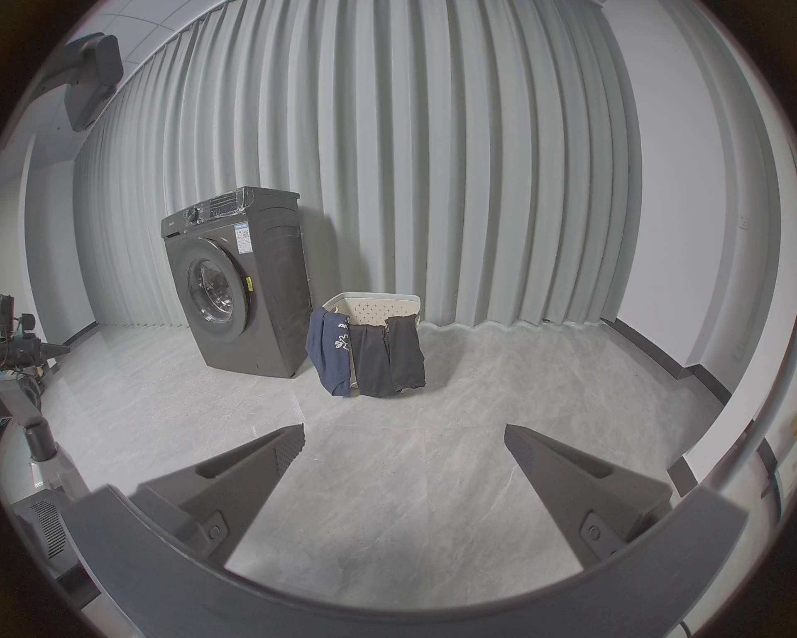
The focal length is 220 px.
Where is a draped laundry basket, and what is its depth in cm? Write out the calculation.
Pixel: (366, 309)
Opposite edges: (323, 307), (419, 310)
Span in the image = sqrt((419 - 323)^2 + (310 - 307)^2) = 96 px
Actual span ≈ 40.7 cm
Depth = focal length * actual span / span in the image = 220 * 40.7 / 96 = 93.3 cm
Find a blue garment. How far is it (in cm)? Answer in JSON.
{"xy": [328, 346], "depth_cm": 75.7}
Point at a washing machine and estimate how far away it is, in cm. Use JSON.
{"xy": [233, 246], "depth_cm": 66.7}
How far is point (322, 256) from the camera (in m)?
1.24
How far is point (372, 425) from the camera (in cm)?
73.1
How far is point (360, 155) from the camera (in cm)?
100.3
